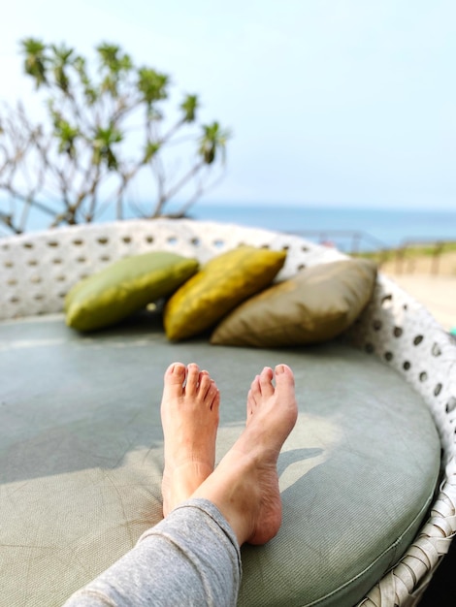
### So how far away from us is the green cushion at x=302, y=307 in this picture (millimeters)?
1434

